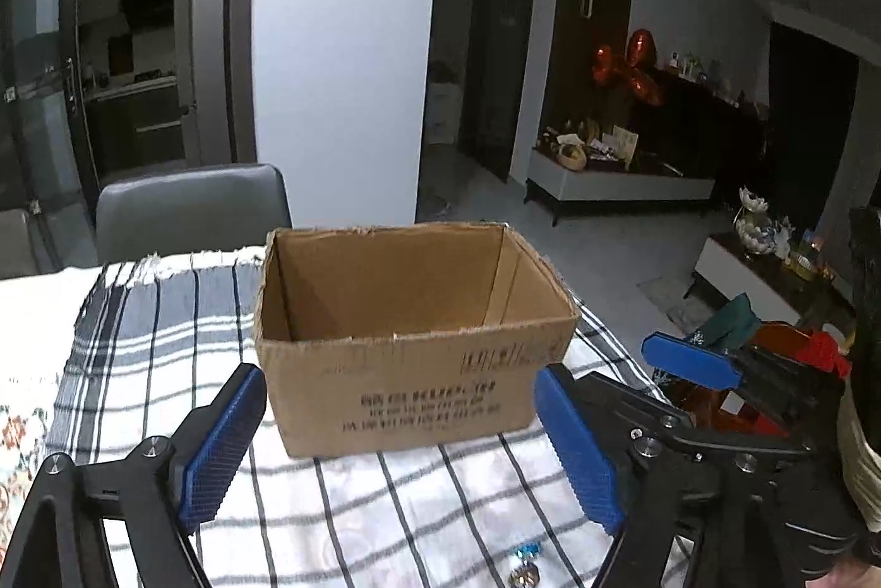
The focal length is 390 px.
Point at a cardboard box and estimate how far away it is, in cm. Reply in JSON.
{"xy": [427, 357], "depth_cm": 25.0}
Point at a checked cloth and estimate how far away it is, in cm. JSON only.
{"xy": [413, 534], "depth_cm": 25.8}
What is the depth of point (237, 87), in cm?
108.8
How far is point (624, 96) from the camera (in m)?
2.198
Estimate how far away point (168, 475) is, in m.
0.065
